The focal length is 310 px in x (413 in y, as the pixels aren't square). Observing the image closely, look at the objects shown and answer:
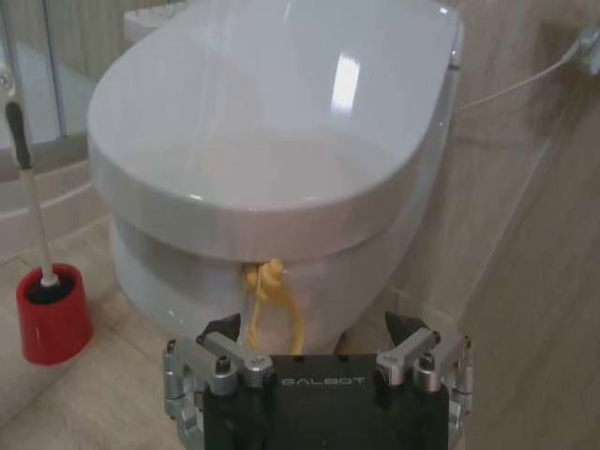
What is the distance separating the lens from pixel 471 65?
683 millimetres

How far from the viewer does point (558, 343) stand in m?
0.458

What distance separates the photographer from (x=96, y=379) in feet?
1.634

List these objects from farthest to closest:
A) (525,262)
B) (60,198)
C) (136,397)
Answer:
(60,198) → (525,262) → (136,397)

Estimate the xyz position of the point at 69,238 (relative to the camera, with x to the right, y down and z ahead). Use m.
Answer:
(-0.536, 0.018, 0.689)

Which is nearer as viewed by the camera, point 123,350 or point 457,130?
point 123,350

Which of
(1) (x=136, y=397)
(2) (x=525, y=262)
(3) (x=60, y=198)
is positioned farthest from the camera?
(3) (x=60, y=198)

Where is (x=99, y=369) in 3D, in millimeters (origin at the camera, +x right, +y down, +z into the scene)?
(-347, 181, 511)

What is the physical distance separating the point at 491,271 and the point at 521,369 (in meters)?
0.261

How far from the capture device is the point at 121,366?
526 millimetres

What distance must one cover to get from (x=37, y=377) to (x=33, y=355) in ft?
0.097

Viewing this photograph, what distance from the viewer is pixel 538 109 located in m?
0.644

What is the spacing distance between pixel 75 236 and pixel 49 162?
0.581 ft

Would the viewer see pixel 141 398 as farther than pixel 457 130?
No

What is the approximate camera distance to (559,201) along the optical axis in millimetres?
580

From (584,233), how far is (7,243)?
1.085 meters

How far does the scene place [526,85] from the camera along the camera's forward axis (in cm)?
64.6

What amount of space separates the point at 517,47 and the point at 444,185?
0.848 ft

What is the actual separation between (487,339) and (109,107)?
2.477 ft

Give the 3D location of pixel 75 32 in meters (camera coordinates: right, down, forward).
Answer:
(-0.573, -0.369, 0.755)

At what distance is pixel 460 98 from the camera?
704 millimetres

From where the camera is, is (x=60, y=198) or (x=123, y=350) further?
(x=60, y=198)

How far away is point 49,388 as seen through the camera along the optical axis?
18.49 inches
